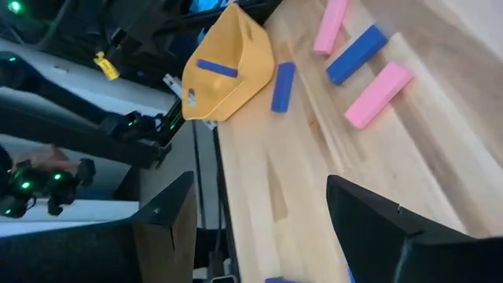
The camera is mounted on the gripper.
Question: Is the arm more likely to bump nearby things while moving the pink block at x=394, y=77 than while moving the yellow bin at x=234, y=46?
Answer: No.

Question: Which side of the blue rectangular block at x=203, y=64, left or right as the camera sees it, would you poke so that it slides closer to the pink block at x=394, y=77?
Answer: Left.

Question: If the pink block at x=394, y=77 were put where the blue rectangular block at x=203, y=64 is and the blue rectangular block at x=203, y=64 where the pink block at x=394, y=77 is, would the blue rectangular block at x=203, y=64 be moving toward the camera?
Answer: Yes.

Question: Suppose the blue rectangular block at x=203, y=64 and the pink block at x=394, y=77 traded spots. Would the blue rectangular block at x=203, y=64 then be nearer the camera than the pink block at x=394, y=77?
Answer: Yes.

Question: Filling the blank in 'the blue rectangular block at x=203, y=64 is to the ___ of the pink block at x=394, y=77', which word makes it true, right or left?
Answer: Left.

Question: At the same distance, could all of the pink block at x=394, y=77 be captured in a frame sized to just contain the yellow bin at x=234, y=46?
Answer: Yes.

